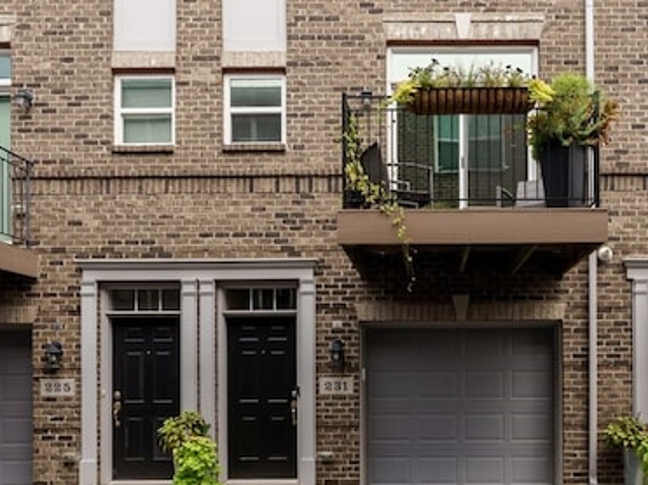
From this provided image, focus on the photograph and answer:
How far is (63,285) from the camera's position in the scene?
931 cm

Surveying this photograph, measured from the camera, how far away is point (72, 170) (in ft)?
30.7

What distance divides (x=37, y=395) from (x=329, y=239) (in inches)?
161

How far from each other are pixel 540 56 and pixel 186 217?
486 centimetres

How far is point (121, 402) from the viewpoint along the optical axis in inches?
363

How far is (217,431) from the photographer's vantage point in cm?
886

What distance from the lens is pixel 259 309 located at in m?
9.09

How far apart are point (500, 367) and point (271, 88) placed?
4.60 m

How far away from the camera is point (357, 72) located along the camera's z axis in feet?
29.6

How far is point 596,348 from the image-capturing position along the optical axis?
8397 mm

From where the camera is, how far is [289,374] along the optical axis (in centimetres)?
898

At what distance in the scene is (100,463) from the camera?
9.05 meters

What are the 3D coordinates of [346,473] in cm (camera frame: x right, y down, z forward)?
(28, 284, 866)

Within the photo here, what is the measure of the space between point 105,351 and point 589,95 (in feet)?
21.3

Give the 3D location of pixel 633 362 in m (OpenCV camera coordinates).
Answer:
(3.80, 1.47, 8.34)

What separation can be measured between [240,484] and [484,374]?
331 centimetres

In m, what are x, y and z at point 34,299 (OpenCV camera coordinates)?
(-3.56, 0.72, 9.34)

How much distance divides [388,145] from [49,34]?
178 inches
